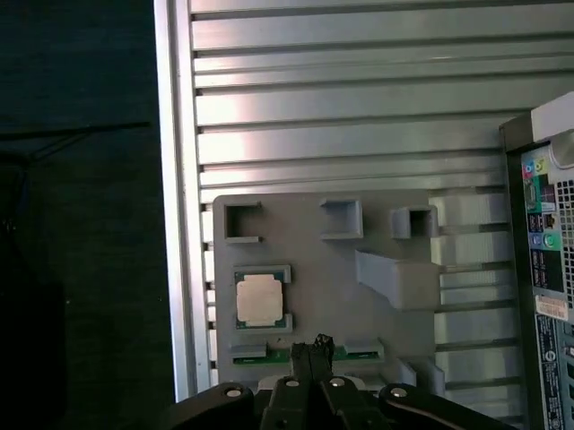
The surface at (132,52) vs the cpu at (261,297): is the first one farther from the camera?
yes
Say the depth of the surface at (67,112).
121.6 centimetres
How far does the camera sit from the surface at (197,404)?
9.8 centimetres
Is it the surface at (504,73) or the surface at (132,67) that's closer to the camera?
the surface at (504,73)
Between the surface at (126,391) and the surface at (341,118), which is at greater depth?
the surface at (126,391)
